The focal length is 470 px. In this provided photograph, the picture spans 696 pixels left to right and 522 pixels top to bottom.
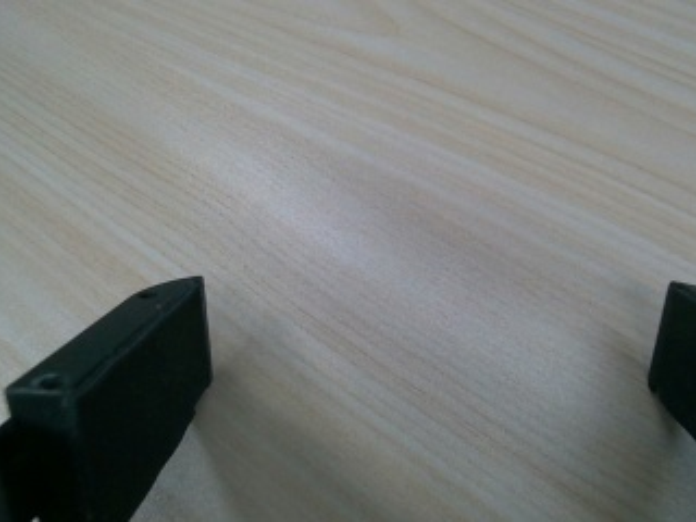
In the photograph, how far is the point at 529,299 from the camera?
0.10 metres

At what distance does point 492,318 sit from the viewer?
10.4 cm

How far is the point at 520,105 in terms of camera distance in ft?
0.43

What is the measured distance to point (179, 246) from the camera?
11.7 cm

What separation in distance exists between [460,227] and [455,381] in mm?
38

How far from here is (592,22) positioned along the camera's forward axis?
0.476 ft

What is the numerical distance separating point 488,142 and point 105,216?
101 millimetres

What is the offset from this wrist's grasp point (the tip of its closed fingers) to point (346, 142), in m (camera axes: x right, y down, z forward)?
(-0.017, -0.041, 0.017)

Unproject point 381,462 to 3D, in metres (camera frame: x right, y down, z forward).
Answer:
(0.007, 0.040, 0.092)

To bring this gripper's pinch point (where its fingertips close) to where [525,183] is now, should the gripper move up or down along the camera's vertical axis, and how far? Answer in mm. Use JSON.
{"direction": "up", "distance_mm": 29}

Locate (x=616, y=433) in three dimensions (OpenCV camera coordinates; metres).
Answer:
(0.054, 0.035, 0.091)

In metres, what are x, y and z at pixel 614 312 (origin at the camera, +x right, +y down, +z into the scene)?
(0.060, 0.012, 0.102)

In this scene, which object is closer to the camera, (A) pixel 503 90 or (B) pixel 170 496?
(B) pixel 170 496

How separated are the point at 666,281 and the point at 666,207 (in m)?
0.02

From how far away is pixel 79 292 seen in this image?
0.370 ft

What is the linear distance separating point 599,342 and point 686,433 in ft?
0.08

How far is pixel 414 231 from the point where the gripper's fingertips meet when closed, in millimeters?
16

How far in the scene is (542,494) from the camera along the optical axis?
8.7 cm

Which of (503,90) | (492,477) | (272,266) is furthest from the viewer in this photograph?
(503,90)

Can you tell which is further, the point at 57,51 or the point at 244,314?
the point at 57,51

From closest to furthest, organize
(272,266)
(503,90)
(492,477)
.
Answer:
(492,477) < (272,266) < (503,90)

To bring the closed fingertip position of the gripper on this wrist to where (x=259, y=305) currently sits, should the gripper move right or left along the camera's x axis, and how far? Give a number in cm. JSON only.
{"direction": "left", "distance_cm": 3.7}

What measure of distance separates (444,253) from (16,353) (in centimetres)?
9.8

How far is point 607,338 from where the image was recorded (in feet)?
0.33

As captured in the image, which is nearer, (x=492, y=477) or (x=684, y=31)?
(x=492, y=477)

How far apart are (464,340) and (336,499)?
0.04m

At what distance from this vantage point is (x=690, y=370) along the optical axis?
0.07 meters
